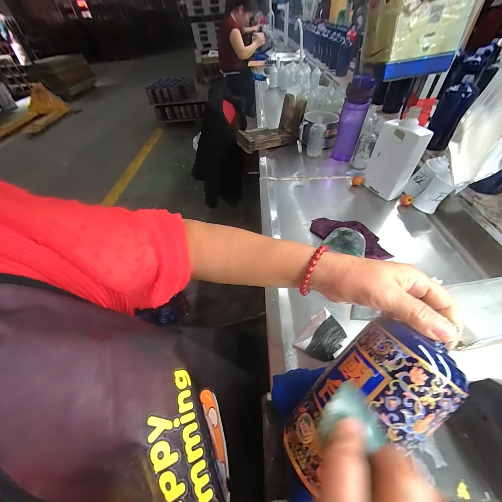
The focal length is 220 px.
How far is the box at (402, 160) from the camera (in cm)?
57.6
